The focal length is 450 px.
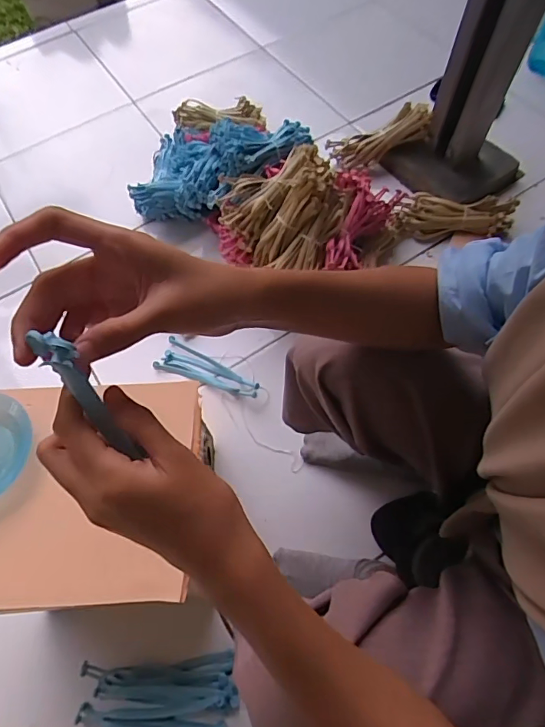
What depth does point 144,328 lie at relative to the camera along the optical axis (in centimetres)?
23.2

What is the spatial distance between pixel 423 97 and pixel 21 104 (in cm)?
110.9

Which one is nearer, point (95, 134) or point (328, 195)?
point (328, 195)

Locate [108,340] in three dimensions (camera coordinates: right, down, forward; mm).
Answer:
(-82, -11, 227)

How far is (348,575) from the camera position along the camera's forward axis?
63.8 centimetres

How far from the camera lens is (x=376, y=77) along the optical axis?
1306 millimetres

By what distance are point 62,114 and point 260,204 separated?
0.985m

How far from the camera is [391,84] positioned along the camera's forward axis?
4.370ft

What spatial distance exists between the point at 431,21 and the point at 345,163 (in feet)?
1.987

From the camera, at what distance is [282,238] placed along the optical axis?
2.533 feet

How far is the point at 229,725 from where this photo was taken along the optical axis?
0.599 metres

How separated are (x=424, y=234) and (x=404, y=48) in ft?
2.352

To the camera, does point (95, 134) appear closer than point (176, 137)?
No

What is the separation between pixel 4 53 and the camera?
1206mm

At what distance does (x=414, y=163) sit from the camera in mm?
931

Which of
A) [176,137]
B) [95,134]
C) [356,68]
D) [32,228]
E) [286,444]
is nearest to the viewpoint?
[32,228]

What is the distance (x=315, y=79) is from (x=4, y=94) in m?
0.870

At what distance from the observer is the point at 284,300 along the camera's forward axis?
0.289 metres

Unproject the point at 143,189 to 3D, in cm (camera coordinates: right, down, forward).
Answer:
(-24.4, -32.9, 85.7)

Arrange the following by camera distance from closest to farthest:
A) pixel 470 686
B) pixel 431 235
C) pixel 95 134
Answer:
pixel 470 686 → pixel 431 235 → pixel 95 134

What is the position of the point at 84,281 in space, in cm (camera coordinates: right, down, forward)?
(-10.3, -4.5, 24.9)

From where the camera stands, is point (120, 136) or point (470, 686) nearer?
point (470, 686)

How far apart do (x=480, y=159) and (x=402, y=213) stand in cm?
20.1
